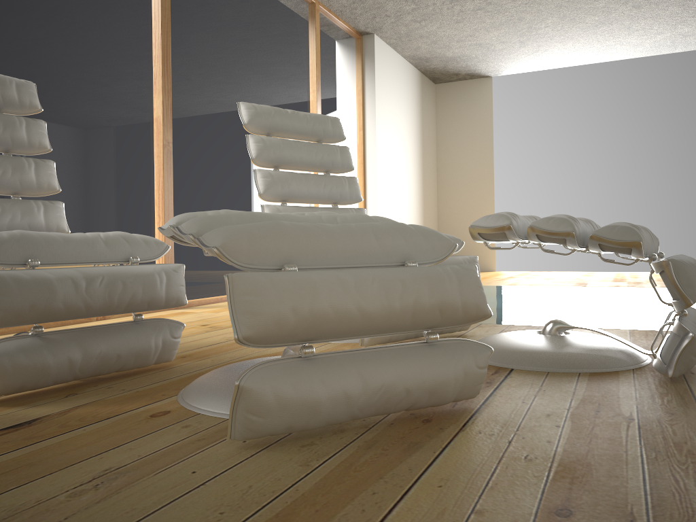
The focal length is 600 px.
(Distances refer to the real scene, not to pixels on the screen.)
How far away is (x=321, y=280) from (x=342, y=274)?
0.17 feet

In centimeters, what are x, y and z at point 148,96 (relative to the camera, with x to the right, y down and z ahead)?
(-110, -81, 332)

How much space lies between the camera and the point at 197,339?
2.28m

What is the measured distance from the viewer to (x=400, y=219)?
6.57 meters

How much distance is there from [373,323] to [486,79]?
7.06m

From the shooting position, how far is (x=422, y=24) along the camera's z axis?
18.8 ft

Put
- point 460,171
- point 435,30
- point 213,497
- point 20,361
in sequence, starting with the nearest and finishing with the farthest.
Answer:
1. point 213,497
2. point 20,361
3. point 435,30
4. point 460,171

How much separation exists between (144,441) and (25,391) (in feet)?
1.65

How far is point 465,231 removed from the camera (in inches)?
304

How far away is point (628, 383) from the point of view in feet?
4.81

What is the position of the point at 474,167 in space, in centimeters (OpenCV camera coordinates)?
(161, -96, 767)

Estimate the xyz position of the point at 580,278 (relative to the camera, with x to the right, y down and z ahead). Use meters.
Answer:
(2.24, 0.34, 5.83)

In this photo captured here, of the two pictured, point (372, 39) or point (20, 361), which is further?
point (372, 39)

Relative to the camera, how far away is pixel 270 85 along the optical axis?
4474 mm

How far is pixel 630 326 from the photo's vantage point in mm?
2439

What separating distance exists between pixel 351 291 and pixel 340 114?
15.3 ft

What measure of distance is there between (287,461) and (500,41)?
19.9 feet

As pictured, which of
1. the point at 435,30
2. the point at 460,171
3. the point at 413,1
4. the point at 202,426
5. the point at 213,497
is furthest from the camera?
the point at 460,171

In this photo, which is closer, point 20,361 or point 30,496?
point 30,496

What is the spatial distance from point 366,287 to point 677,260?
85 cm

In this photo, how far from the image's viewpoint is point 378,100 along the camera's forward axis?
19.8 feet

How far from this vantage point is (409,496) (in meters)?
0.82

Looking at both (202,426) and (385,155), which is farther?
(385,155)
